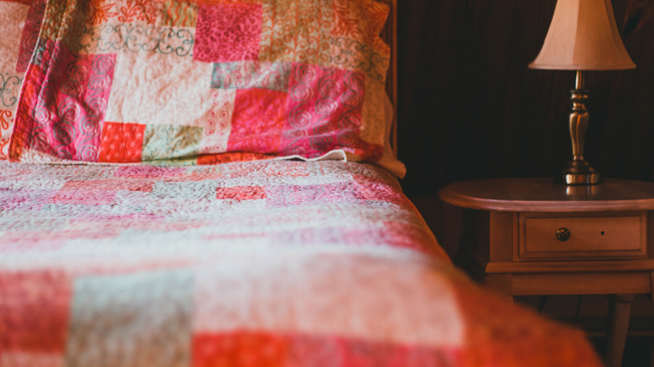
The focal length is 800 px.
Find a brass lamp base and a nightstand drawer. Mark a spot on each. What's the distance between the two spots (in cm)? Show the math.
Brass lamp base: at (578, 137), depth ≈ 207.0 cm
Nightstand drawer: at (581, 236), depth ≈ 192.4 cm
Gap in the image plane ≈ 24.9 cm
Depth gap = 207.0 - 192.4 = 14.6 cm
Total distance = sqrt(gap in the image plane^2 + depth gap^2) = sqrt(24.9^2 + 14.6^2) = 28.9 cm
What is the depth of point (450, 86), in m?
2.42
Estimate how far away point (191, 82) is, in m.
2.05
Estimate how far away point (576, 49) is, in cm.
197.6
